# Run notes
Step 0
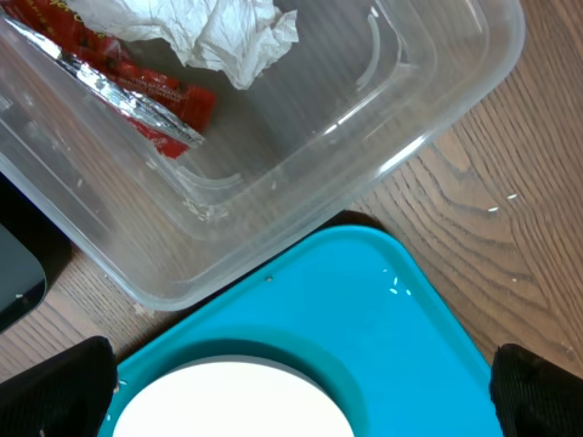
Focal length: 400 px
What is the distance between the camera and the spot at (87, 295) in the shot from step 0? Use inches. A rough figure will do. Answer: 11 inches
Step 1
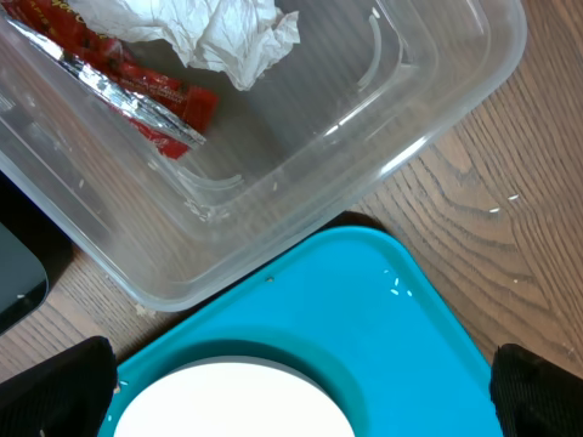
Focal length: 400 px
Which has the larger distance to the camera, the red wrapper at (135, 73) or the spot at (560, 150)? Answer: The spot at (560, 150)
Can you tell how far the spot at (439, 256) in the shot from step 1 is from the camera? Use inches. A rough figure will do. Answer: 11 inches
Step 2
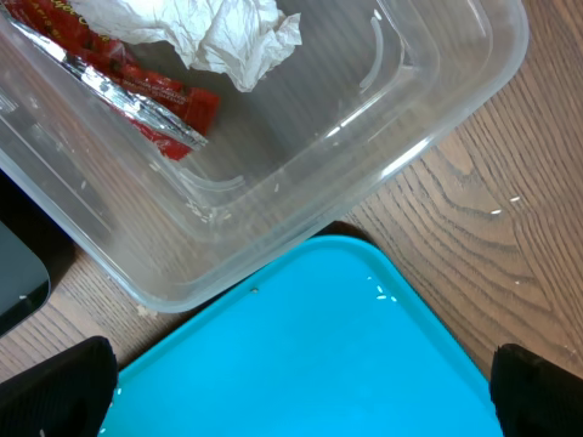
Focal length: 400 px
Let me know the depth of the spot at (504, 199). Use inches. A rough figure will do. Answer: 10 inches
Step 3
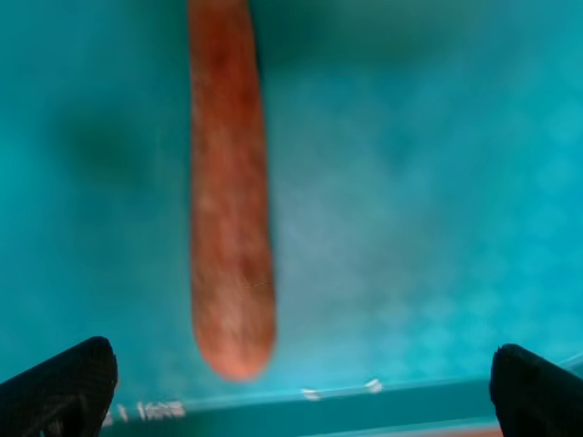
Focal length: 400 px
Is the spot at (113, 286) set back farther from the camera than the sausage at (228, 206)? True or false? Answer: True
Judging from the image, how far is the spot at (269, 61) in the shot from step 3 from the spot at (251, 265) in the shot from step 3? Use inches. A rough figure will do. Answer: 2 inches
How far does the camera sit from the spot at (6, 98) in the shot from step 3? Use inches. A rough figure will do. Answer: 4 inches
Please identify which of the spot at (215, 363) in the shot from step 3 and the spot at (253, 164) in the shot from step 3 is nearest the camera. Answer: The spot at (253, 164) in the shot from step 3
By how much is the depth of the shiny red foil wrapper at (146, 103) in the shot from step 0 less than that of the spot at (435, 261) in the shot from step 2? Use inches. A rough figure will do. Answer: 3 inches
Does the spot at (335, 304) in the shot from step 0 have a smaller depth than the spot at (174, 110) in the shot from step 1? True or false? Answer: False
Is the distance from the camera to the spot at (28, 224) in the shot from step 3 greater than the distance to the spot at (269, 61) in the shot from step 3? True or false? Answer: True
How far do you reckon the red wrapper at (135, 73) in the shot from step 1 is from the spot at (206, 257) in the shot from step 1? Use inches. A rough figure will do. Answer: 5 inches
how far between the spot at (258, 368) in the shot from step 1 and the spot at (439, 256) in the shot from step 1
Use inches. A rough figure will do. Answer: 6 inches
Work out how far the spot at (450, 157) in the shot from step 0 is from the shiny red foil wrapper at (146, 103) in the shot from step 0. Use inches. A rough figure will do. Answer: 7 inches
